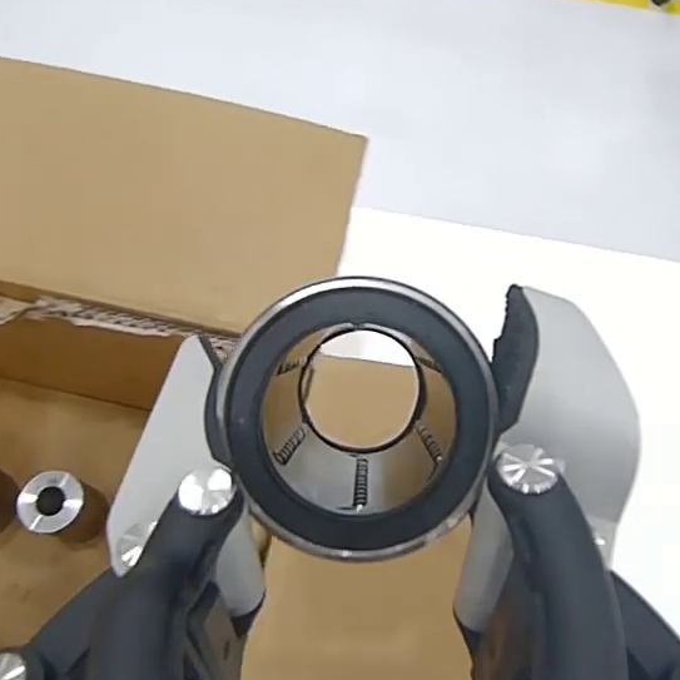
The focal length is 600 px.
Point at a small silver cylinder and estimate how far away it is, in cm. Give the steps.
Position in the image: (54, 504)
Endpoints: (53, 535), (69, 474)
Span in the image = sqrt((69 - 53)^2 + (535 - 474)^2) = 63 px
Real span: about 3.6 cm
Depth = focal length * real span / span in the image = 600 * 3.6 / 63 = 34.3 cm
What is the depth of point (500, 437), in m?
0.087
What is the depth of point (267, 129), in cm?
31.2
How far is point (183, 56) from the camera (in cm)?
148.7
